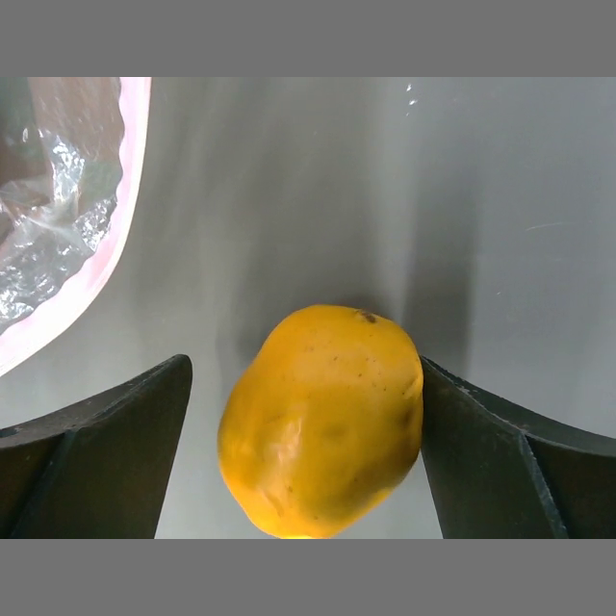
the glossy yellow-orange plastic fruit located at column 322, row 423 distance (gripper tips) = 4.4 cm
